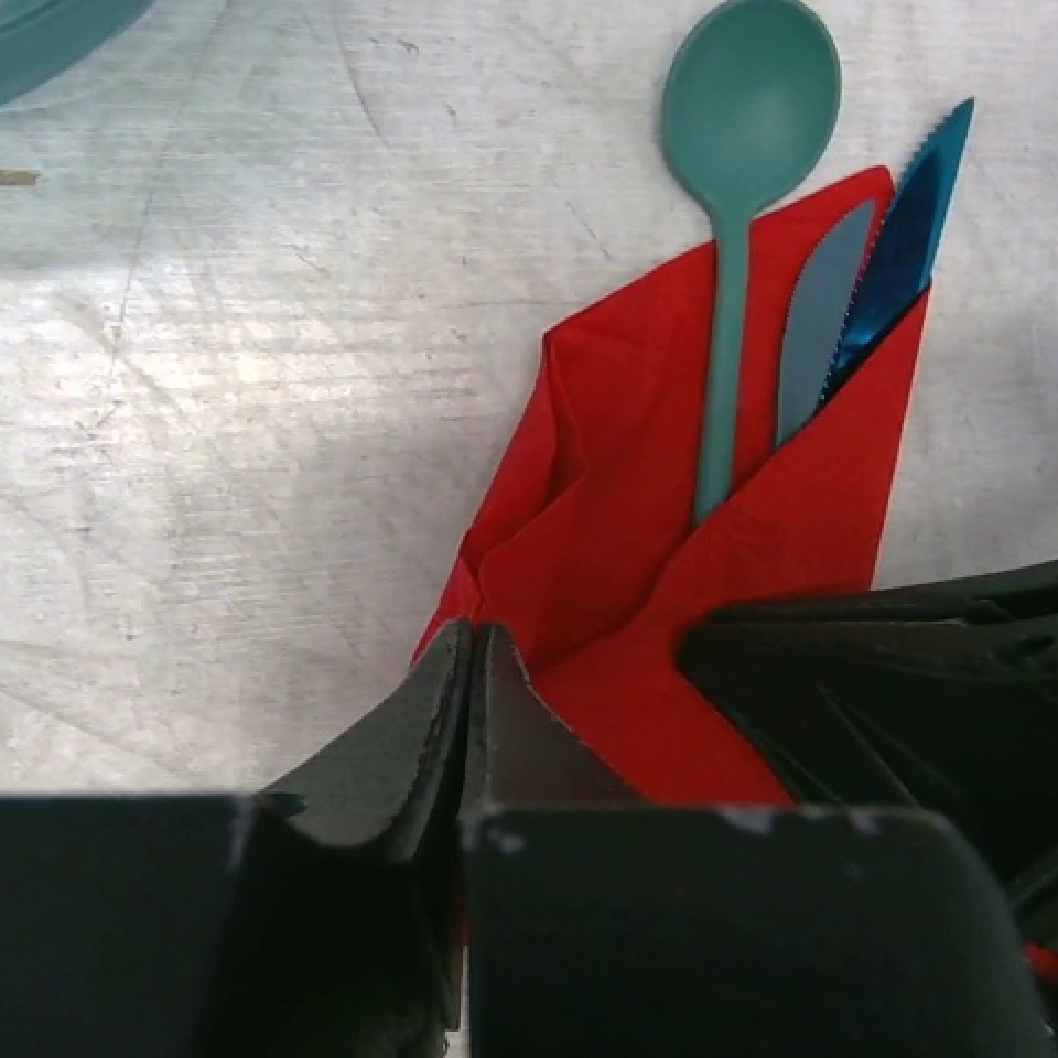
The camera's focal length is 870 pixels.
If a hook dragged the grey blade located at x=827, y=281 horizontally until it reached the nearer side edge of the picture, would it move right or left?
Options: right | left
right
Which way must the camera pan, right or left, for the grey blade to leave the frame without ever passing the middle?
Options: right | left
left
